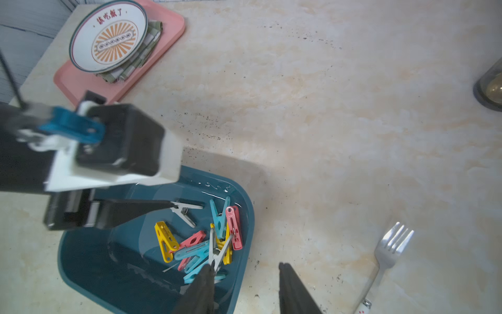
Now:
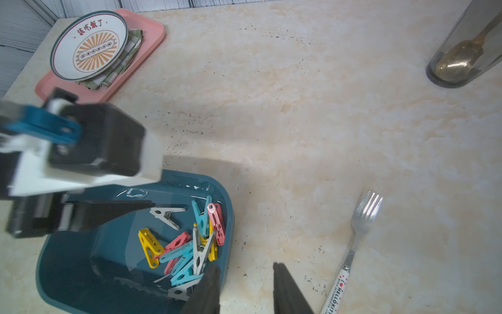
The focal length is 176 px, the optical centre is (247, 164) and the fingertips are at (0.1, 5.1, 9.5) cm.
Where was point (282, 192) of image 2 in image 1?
[301, 211]
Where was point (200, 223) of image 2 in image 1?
[217, 224]
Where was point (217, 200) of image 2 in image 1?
[235, 203]
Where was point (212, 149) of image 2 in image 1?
[228, 157]
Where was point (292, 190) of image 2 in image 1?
[312, 210]
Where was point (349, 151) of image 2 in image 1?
[378, 173]
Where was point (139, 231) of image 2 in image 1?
[156, 224]
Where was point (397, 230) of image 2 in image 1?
[426, 269]
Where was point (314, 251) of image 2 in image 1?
[332, 279]
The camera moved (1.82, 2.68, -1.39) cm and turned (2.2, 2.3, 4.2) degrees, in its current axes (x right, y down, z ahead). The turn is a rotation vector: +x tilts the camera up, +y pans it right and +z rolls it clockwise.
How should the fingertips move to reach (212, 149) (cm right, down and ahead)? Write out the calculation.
In image 1: (228, 157)
Lens distortion: small
Without the rotation = (228, 157) rotated by (-2.2, -2.3, -4.2) degrees = (221, 165)
Shift in y = 165 − 149 = 16 px
Pixels from centre = 165 − 164 = 1 px
Depth = (focal length × move down − pixels from centre × move ahead) ÷ shift = (176 × 2.68 − 1 × (-1.39)) ÷ 16 = (471.68 − (-1.39)) ÷ 16 = 473.07 ÷ 16 = 29.6 cm
Right of the camera ≈ -6.0 cm
Down from the camera ≈ -2.4 cm
Offset = (right, down, depth) − fingertips = (-6.0, -2.4, 29.6) − (0.1, 5.1, 9.5) = (-6.1, -7.5, 20.1) cm
Between the fingers? no
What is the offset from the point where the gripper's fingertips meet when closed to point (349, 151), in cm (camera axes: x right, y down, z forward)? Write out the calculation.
In image 1: (378, 173)
Lens distortion: small
Without the rotation = (378, 173) rotated by (-2.2, -2.3, -4.2) degrees = (368, 170)
Shift in x = 368 − 349 = 19 px
Pixels from centre = 368 − 247 = 121 px
Depth = (focal length × move right − pixels from centre × move ahead) ÷ shift = (176 × 1.82 − 121 × (-1.39)) ÷ 19 = (320.32 − (-168.19)) ÷ 19 = 488.51 ÷ 19 = 25.7 cm
Right of the camera = (x − centre x) × depth ÷ focal length = (349 − 247) × 25.7 ÷ 176 = 14.9 cm
Down from the camera = (y − centre y) × depth ÷ focal length = (151 − 164) × 25.7 ÷ 176 = -1.9 cm
Offset = (right, down, depth) − fingertips = (14.9, -1.9, 25.7) − (0.1, 5.1, 9.5) = (14.8, -7.0, 16.2) cm
Between the fingers? no
